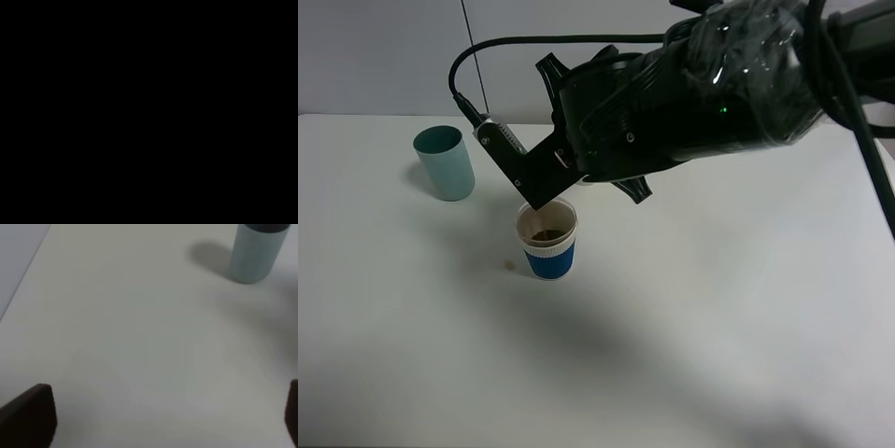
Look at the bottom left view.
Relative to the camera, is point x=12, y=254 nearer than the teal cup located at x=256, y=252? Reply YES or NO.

NO

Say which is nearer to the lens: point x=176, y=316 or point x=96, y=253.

Point x=176, y=316

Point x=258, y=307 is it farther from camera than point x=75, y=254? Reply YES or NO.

NO

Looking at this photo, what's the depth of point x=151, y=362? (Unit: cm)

~35.9 cm

